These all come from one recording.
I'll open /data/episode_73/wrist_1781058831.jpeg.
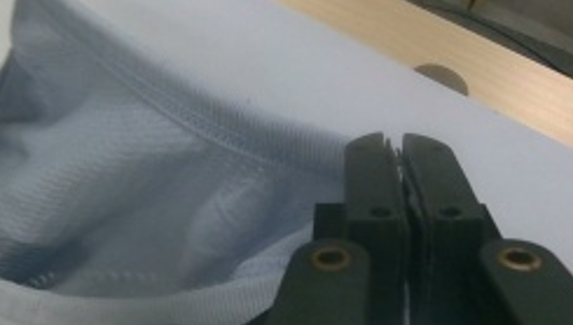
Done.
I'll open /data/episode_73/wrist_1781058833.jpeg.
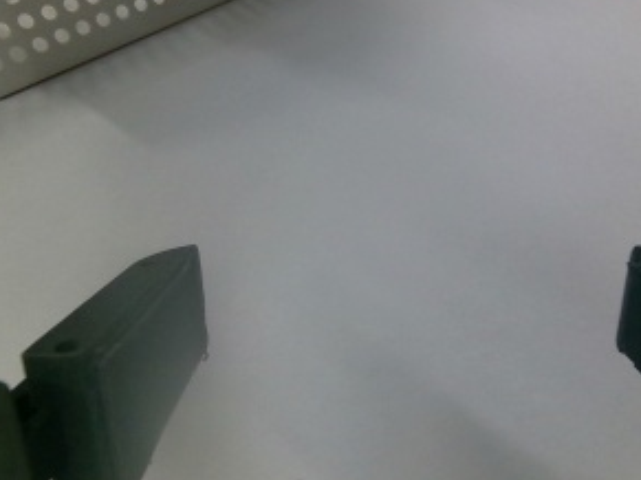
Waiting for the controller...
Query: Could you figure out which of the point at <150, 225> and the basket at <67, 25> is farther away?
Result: The basket at <67, 25>.
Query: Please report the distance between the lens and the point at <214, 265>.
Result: 8.1 inches.
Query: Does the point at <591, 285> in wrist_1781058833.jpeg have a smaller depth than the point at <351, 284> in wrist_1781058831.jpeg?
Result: No.
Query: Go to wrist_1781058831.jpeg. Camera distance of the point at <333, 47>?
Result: 14.8 inches.
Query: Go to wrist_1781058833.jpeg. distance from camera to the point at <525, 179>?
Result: 8.2 inches.
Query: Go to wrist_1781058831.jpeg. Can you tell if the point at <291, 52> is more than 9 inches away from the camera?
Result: Yes.
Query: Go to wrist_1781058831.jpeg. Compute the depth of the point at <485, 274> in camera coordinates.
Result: 2.6 inches.
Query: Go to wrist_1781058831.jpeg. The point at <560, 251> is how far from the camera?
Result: 11.5 inches.
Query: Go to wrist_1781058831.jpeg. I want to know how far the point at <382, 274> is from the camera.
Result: 3.1 inches.
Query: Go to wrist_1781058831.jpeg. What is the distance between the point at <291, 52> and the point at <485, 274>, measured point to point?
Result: 12.6 inches.
